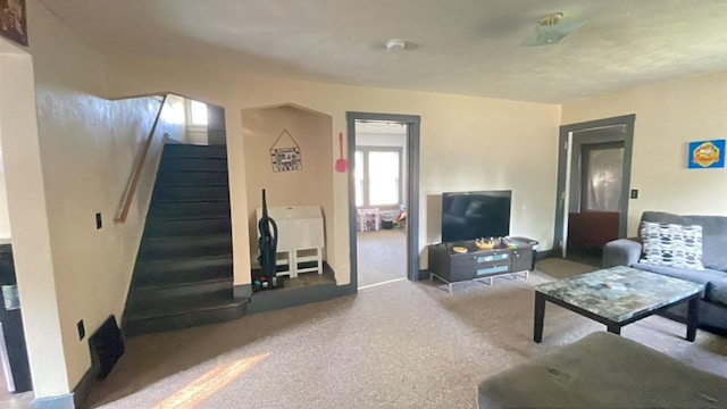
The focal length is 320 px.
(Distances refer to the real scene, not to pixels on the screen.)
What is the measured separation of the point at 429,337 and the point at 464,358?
357 mm

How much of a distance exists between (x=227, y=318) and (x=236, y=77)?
2276mm

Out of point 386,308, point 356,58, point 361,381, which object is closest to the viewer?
point 361,381

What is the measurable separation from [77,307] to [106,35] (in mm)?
1823

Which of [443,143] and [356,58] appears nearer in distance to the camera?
[356,58]

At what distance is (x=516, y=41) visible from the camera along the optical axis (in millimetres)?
2242

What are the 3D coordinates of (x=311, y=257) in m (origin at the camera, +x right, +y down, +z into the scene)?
(-0.64, 0.65, 3.90)

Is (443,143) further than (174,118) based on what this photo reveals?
No

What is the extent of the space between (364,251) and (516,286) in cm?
254

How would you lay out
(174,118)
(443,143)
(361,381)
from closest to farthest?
(361,381) < (443,143) < (174,118)

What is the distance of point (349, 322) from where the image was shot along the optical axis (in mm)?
2984

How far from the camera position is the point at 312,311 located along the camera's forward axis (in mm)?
3211

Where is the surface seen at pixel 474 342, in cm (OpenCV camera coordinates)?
(91, 114, 260)

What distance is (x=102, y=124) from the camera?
2.52 m

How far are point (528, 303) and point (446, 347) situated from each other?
129cm

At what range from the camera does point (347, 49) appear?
2.37 metres

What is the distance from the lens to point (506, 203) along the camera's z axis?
4.05 m

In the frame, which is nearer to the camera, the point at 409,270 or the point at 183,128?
the point at 409,270

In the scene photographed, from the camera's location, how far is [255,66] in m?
2.77

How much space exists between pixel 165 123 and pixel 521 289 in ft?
17.7

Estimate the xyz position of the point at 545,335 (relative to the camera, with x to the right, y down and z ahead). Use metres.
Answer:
(1.55, 1.11, 2.67)

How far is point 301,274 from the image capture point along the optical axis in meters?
3.83

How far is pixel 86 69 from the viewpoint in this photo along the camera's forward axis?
2.24 meters
